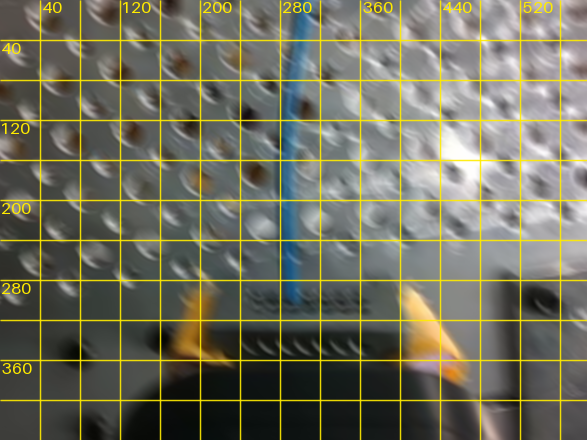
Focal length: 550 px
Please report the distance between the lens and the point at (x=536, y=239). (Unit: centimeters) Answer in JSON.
{"value_cm": 20.5}
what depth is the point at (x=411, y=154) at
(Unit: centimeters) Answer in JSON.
{"value_cm": 19.9}
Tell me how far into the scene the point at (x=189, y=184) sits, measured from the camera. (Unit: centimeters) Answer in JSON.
{"value_cm": 19.6}
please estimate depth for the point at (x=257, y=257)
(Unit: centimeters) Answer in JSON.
{"value_cm": 20.0}
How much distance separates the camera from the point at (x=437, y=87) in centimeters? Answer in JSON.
{"value_cm": 19.5}
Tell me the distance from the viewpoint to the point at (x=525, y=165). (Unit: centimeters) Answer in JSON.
{"value_cm": 20.1}
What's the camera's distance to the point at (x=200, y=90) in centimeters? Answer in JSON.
{"value_cm": 19.1}
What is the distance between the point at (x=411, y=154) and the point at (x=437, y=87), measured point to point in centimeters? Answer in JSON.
{"value_cm": 2.5}
